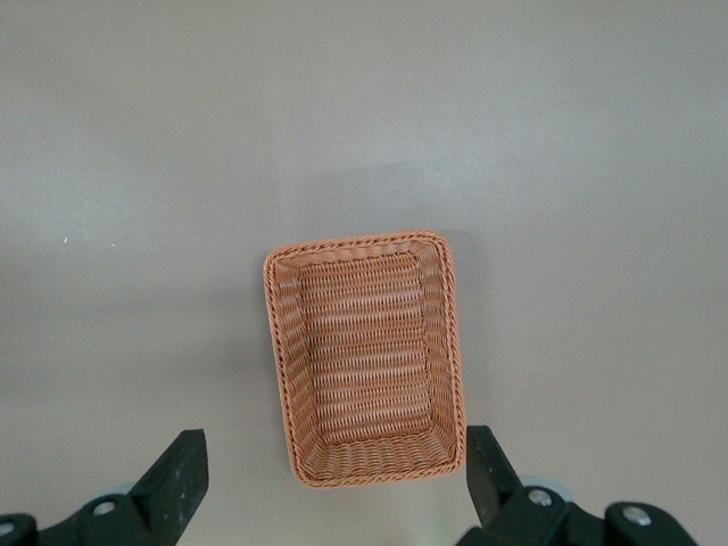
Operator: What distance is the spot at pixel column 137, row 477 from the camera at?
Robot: 26.6 in.
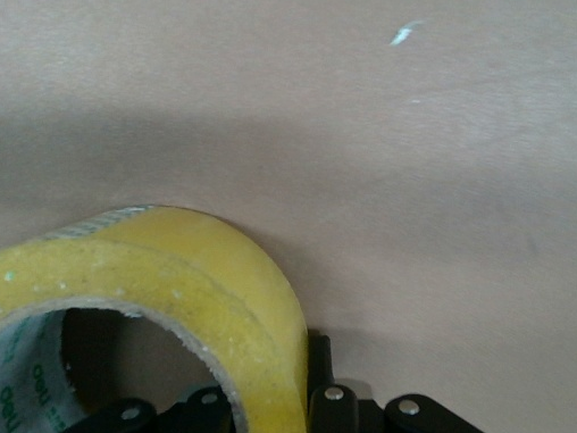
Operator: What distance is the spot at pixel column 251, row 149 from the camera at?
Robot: 5.6 in.
